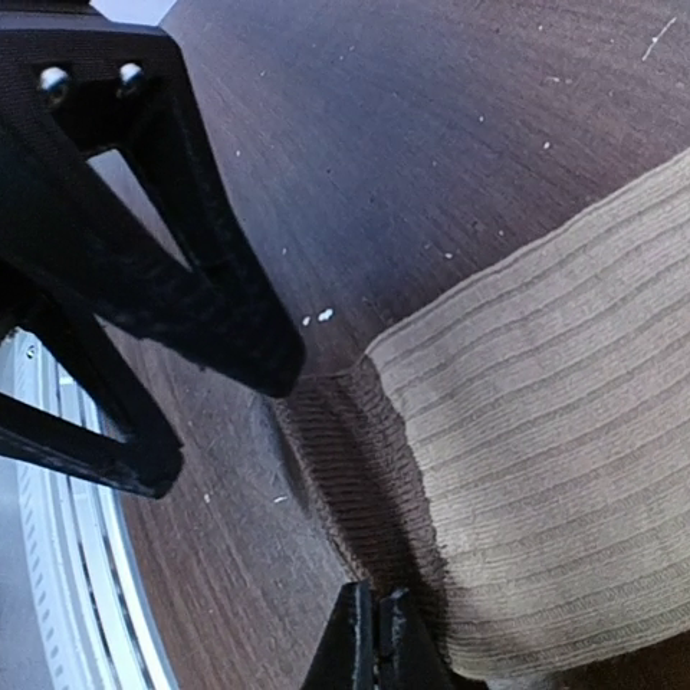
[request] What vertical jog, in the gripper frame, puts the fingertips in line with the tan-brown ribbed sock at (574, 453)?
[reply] up by 35 mm
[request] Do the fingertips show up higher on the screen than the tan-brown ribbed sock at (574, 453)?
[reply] no
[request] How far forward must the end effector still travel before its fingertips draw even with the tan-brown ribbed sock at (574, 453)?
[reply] 6 mm
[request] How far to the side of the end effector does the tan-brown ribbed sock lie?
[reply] right by 36 mm
